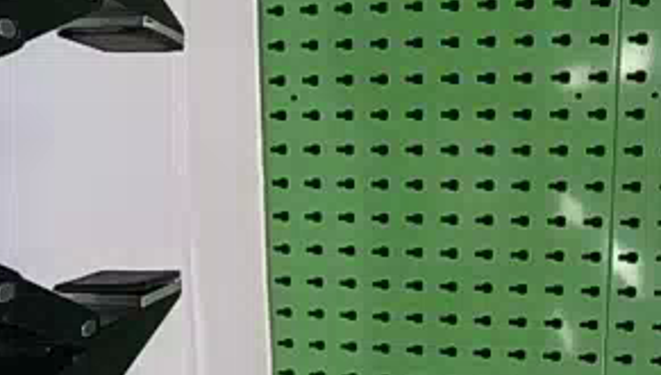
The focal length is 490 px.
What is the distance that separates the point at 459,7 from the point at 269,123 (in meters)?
0.317

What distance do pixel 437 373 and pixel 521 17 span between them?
0.523m

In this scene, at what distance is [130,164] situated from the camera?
59.6 cm

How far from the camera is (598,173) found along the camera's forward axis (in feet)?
2.065

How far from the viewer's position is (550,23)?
617 mm

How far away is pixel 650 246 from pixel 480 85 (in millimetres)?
323

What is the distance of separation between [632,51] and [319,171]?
0.462m

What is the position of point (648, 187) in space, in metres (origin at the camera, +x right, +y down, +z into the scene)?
(0.431, 0.001, 0.616)

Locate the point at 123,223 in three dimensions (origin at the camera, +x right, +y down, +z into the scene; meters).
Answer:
(-0.237, 0.041, 0.605)

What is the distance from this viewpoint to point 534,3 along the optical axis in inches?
24.37

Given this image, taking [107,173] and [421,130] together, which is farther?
[421,130]

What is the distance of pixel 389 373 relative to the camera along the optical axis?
0.739m

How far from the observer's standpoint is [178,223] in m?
0.592

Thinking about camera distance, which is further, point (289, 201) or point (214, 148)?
point (289, 201)

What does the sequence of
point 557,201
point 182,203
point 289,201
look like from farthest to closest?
point 289,201, point 557,201, point 182,203

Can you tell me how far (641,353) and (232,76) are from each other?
67.4 cm

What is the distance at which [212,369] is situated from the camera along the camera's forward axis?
2.010 ft

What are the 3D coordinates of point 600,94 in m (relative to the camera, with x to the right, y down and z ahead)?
(0.363, -0.125, 0.614)

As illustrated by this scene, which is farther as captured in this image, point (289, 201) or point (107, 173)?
point (289, 201)

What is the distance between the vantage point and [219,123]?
615 mm

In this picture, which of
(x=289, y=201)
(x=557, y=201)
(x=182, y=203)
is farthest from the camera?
(x=289, y=201)

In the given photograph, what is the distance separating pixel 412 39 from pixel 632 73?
301 mm

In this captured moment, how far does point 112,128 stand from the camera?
0.593 metres
